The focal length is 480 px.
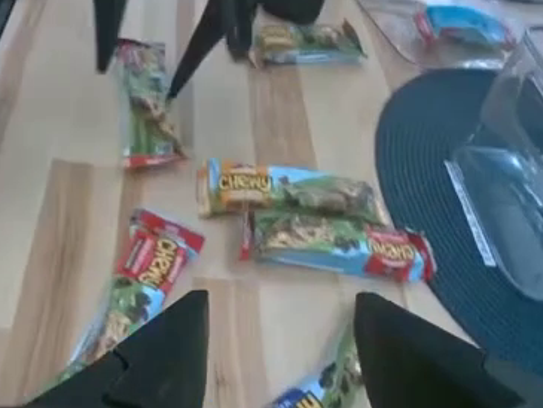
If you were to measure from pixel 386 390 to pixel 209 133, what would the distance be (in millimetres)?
280

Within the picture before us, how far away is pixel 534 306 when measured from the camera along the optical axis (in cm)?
33.2

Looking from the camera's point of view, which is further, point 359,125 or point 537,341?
point 359,125

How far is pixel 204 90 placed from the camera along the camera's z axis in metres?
0.38

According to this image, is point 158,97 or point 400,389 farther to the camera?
point 158,97

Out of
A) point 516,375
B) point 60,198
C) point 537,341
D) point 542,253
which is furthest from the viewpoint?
point 542,253

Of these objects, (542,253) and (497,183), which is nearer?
(542,253)

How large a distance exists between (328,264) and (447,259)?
0.313 feet

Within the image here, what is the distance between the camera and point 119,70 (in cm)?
36.1

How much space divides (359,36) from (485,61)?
143 mm

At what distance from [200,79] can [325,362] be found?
0.775 feet

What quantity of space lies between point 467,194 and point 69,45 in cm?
32.8

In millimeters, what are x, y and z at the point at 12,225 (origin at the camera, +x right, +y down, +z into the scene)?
(-142, 12, 254)

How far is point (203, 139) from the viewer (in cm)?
34.1

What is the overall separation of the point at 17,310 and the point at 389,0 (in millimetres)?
485

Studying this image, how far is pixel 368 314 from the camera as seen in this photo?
0.10m

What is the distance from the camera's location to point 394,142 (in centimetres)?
40.4

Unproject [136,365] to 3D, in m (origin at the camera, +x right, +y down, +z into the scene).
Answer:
(-0.020, 0.023, 0.068)

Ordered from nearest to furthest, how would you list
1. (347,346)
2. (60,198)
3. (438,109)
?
(347,346)
(60,198)
(438,109)

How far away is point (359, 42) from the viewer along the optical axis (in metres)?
0.47

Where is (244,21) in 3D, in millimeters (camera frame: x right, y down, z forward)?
(-17, -114, 307)

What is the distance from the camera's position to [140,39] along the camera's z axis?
0.39 meters

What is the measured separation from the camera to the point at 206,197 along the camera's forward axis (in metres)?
0.30
